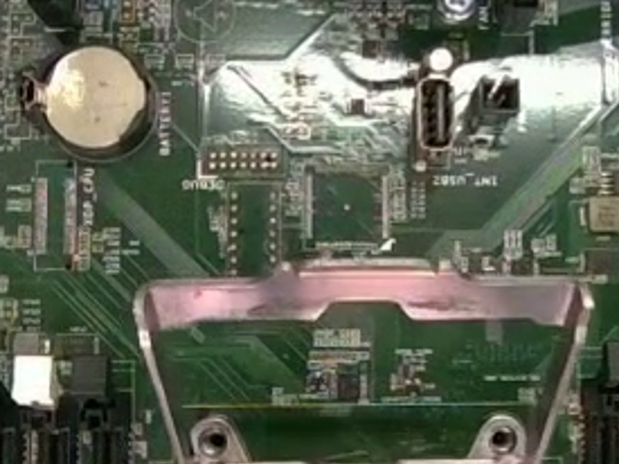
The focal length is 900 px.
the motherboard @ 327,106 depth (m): 0.181
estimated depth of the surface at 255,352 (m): 0.173
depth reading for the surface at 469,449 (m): 0.168
